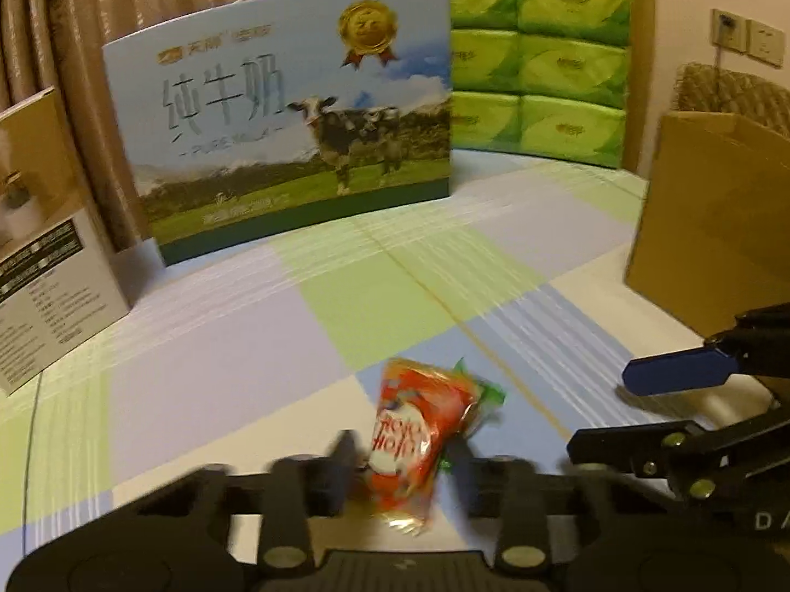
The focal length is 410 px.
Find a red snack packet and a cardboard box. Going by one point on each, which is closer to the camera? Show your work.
Red snack packet: pixel (426, 402), depth ≈ 15.1 cm
Cardboard box: pixel (718, 234), depth ≈ 18.1 cm
Compare the depths: 15.1 < 18.1
Closer: red snack packet
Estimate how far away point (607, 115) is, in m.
0.39
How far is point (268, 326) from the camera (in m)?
0.24
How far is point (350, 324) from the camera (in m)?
0.24
